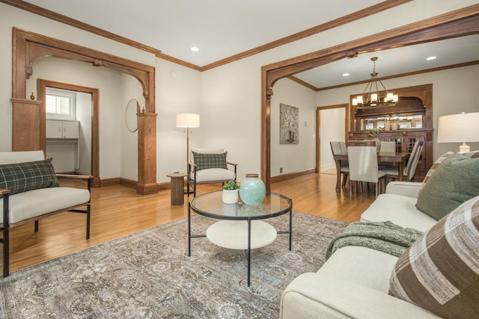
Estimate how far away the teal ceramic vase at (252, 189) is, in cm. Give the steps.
Opposite edges: (252, 173), (252, 205)
Physical size: about 26.3 cm
Apparent size = 205 - 173 = 32 px
Focal length: about 230 px
Distance = focal length * physical size / apparent size = 230 * 26.3 / 32 = 189.0 cm
